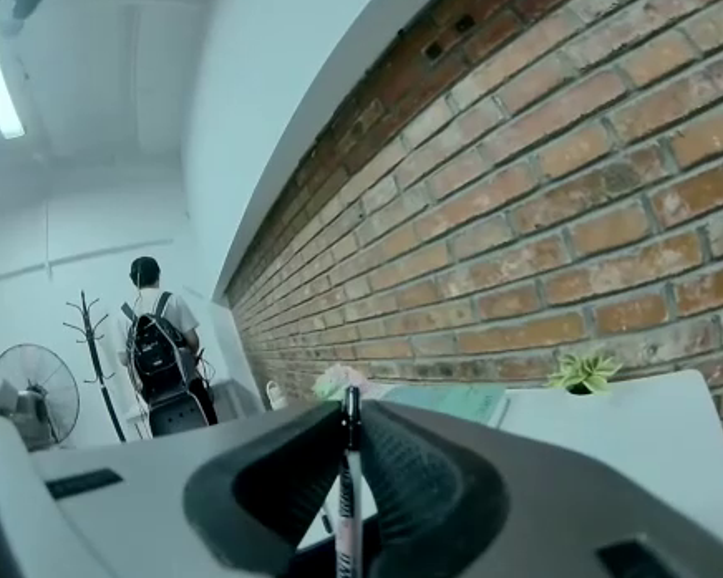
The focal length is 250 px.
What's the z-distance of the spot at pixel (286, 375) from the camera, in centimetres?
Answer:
Looking through the camera, the spot at pixel (286, 375) is about 133cm away.
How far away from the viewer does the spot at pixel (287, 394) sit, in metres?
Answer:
Measured from the camera, the spot at pixel (287, 394) is 1.40m away.
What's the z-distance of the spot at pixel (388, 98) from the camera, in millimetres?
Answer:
From where the picture was taken, the spot at pixel (388, 98) is about 451mm away.
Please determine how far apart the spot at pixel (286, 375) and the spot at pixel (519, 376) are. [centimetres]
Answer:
Measured in 3D, the distance from the spot at pixel (286, 375) to the spot at pixel (519, 376) is 122cm.
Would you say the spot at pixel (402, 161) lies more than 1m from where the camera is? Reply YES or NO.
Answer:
NO
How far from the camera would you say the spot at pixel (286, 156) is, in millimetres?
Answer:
From where the picture was taken, the spot at pixel (286, 156) is about 624mm away.
